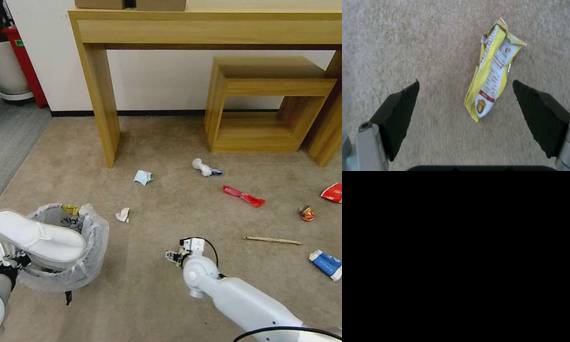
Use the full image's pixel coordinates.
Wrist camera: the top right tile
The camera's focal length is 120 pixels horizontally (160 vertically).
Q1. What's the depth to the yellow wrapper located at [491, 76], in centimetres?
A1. 15.2 cm

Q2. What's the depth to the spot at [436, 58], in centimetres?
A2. 18.7 cm

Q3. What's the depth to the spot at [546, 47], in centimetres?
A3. 15.6 cm

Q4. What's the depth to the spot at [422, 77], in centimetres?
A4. 18.9 cm

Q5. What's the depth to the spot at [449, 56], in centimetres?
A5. 18.3 cm

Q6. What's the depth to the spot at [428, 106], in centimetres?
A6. 18.1 cm

